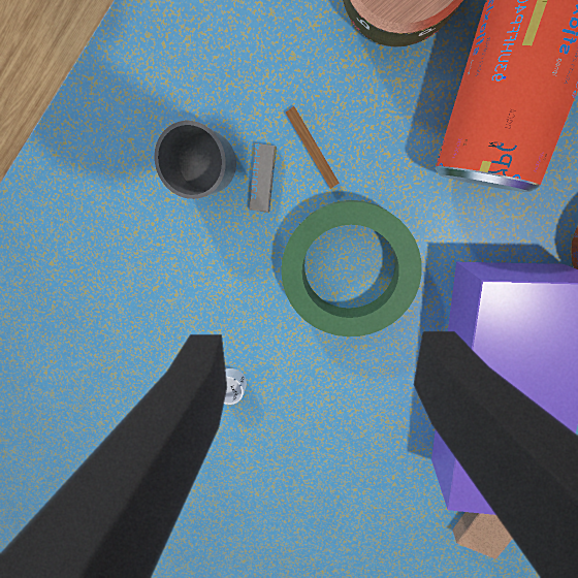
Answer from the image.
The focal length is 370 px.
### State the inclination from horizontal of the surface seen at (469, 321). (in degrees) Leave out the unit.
90

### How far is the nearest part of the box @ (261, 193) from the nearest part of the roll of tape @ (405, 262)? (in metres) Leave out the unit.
0.027

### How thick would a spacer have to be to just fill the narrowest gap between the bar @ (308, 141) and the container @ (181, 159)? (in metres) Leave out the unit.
0.050

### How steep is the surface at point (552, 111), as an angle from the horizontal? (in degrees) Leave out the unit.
25

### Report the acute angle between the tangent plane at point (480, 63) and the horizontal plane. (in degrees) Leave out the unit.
64

